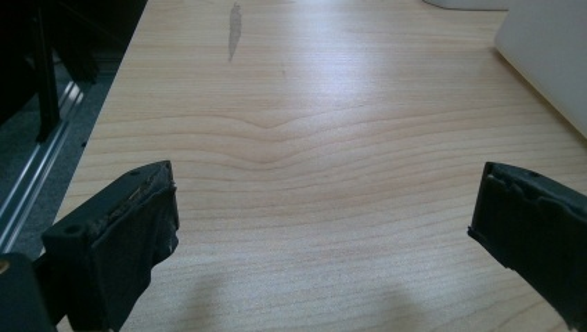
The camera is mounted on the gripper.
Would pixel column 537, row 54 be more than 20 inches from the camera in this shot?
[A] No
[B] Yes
[A]
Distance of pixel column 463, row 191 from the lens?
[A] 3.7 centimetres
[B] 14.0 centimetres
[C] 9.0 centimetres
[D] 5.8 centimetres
[B]
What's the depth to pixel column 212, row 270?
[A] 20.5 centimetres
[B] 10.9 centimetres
[B]
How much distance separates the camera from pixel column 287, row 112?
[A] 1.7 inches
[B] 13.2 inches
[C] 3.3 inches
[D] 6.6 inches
[D]
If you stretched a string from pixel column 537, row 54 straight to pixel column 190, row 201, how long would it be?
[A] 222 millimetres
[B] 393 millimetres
[A]
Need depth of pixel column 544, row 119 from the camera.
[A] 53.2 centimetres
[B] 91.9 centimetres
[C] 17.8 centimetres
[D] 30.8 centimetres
[C]
